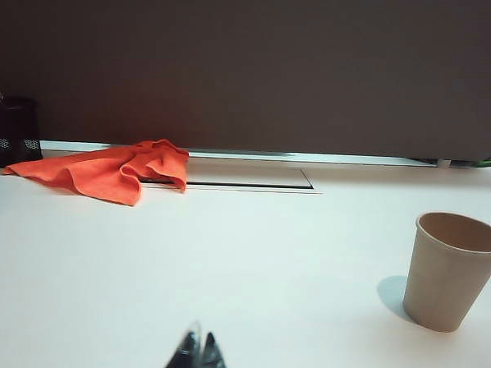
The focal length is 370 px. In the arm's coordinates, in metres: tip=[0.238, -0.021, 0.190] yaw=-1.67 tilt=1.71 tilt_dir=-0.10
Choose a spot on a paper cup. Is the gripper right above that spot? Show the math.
Paper cup: pixel (450, 271)
Where the gripper would land: below the picture
Error right in the picture ~ 0.189 m
Error up in the picture ~ 0.196 m
Picture right, in the arm's axes = (cos(yaw), sin(yaw)) = (cos(-1.67), sin(-1.67)) = (-0.099, -0.995)
Picture up, in the arm's axes = (-sin(yaw), cos(yaw)) = (0.995, -0.099)
Move = error right * picture right + error up * picture up = 0.189 * (-0.099, -0.995) + 0.196 * (0.995, -0.099) = (0.176, -0.207) m
New position = tip + move = (0.238, -0.021) + (0.176, -0.207) = (0.414, -0.228) m
Distance to move = sqrt(0.176**2 + (-0.207)**2) = 0.272 m
Lined up (within 0.02 m)? 0.272 >= 0.02, so no
